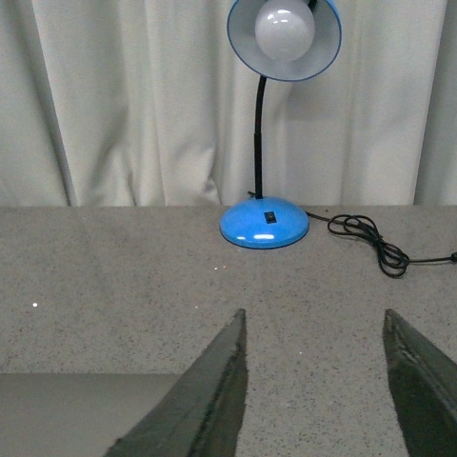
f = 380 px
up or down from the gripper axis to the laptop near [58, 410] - down
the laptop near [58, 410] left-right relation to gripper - left
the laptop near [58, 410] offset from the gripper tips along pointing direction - 129 millimetres
